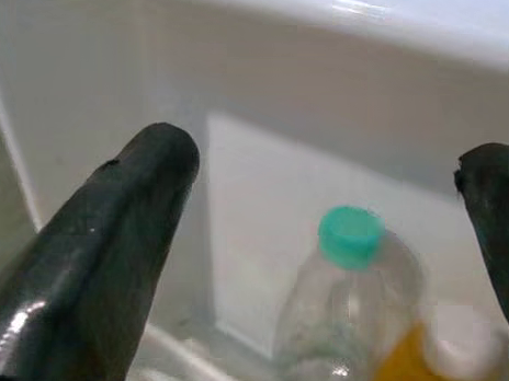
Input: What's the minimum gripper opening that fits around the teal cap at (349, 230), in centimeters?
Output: Close to 2.7 cm.
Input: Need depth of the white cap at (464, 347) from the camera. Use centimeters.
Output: Roughly 17.2 cm.
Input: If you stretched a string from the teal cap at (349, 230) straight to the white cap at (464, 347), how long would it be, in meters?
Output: The distance is about 0.064 m.
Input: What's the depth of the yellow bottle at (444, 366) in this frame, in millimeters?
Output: Its depth is about 175 mm.
